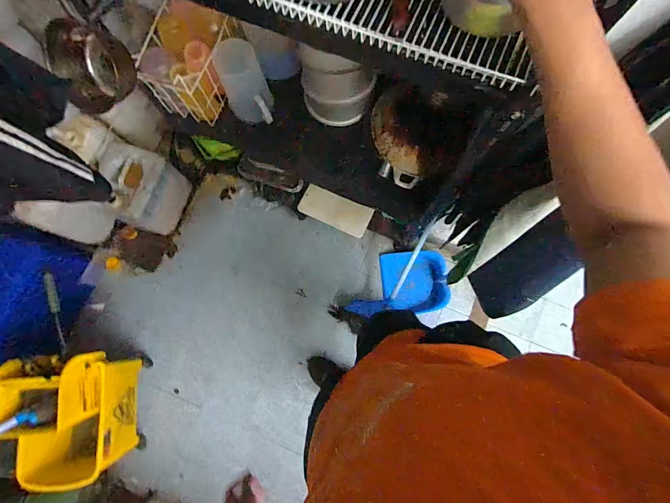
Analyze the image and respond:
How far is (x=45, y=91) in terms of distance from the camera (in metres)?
0.614

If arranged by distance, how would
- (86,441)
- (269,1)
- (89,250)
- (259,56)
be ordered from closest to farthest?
(269,1) < (259,56) < (86,441) < (89,250)

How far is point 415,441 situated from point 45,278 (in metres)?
1.283

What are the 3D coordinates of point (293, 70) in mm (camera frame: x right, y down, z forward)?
(-137, -602, 1177)

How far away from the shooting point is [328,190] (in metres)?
1.493

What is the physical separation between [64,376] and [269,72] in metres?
1.177

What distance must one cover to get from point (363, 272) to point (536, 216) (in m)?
0.963

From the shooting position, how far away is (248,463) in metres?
1.409

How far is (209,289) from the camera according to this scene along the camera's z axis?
1.636 m

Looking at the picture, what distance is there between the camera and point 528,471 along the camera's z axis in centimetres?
36.3

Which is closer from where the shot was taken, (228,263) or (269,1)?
(269,1)

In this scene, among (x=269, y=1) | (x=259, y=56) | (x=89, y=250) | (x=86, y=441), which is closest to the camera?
(x=269, y=1)

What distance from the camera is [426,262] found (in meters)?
1.526

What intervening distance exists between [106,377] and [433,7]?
1.403 m

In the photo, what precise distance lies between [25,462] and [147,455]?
41.0 cm

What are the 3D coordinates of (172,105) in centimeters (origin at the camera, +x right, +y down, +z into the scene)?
(-51.3, -46.0, 111.4)

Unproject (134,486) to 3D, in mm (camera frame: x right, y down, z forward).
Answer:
(-802, 941, 1412)

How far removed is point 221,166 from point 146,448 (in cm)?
123.9

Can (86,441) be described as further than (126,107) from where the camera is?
No

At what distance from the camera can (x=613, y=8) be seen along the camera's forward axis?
0.376 meters

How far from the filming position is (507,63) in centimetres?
53.5

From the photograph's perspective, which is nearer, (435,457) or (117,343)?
(435,457)

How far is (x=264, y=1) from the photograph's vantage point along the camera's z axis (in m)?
0.565
